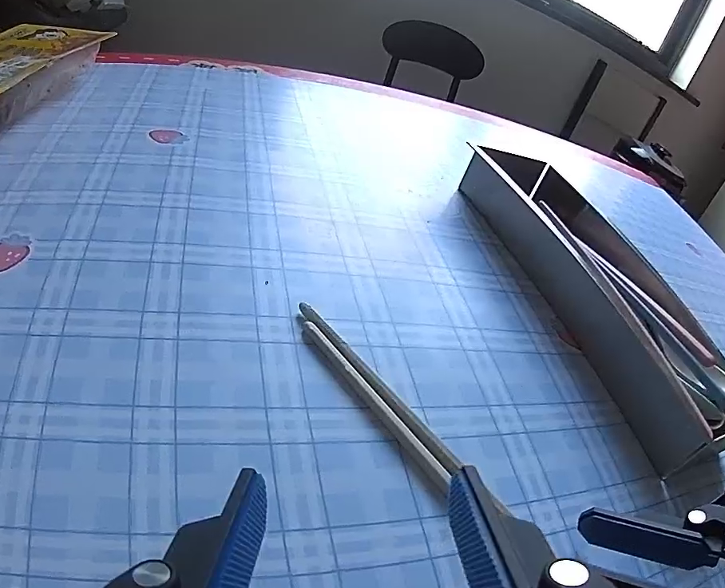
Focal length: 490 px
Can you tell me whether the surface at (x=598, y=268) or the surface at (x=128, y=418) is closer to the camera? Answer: surface at (x=128, y=418)
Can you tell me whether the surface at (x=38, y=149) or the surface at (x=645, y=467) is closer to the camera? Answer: surface at (x=645, y=467)
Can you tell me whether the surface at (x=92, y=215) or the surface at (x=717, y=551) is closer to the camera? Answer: surface at (x=717, y=551)
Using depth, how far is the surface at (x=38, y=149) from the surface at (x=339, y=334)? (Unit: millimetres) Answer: 251
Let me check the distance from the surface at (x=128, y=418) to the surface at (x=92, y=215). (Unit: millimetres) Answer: 135
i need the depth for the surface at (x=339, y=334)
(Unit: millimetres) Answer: 226
